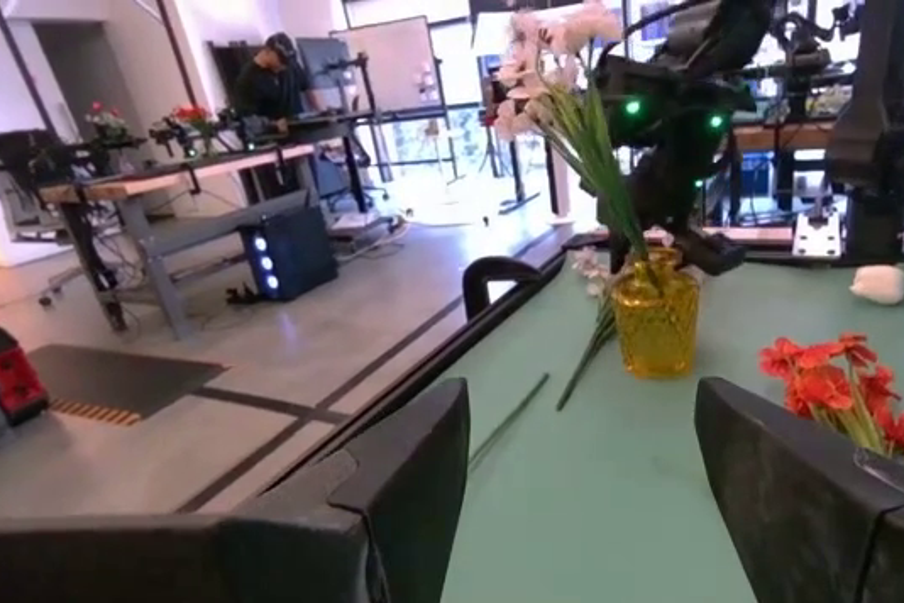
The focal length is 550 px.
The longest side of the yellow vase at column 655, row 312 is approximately 10.8 cm.
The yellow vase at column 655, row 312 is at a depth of 44.3 cm.
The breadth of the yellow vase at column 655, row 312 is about 6.7 cm.
